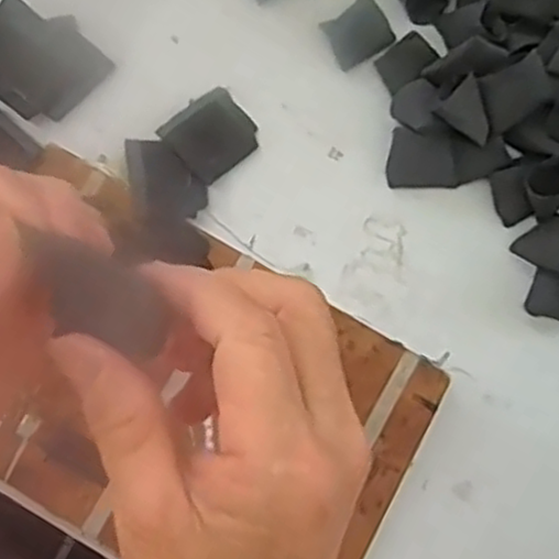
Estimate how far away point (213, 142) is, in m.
0.478
